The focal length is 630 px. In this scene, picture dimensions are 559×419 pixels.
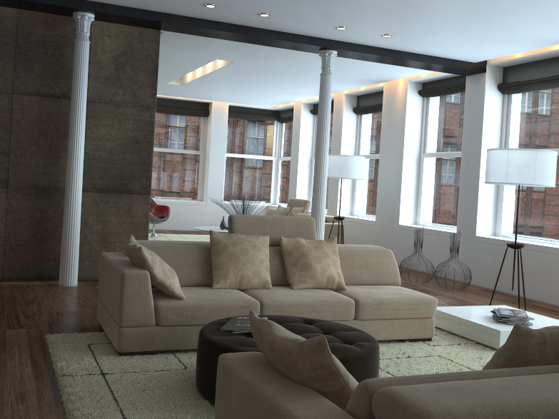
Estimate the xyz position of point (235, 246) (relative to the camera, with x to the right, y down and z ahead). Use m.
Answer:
(-0.34, 0.29, 4.98)

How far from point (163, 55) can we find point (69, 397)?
263 inches

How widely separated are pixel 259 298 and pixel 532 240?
4901 millimetres

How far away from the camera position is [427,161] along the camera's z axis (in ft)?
33.6

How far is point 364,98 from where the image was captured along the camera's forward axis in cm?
1196

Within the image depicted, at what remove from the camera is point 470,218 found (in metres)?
8.80

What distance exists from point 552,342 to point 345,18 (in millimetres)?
5103

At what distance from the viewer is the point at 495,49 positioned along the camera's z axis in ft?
25.2

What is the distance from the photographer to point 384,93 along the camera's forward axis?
426 inches

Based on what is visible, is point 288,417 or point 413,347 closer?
point 288,417

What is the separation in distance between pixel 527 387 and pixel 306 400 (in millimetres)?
624

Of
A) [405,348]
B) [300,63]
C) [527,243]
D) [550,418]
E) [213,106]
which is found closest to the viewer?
[550,418]

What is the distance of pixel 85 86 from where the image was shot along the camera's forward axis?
6.62 m

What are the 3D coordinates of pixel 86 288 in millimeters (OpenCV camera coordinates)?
(-2039, 827, 6645)

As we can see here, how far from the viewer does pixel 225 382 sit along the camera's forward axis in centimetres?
225

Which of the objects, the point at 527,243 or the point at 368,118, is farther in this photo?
the point at 368,118

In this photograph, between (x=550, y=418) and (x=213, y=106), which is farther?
(x=213, y=106)

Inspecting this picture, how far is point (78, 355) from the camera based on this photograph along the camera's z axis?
4132 mm

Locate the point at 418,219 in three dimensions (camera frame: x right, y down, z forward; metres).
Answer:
(2.26, 0.16, 10.39)

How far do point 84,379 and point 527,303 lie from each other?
5556 millimetres

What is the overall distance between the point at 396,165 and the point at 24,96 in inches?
237

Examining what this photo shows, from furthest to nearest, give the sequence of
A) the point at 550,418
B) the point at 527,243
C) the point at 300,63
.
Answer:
the point at 300,63
the point at 527,243
the point at 550,418

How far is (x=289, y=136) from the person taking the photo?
1516 centimetres
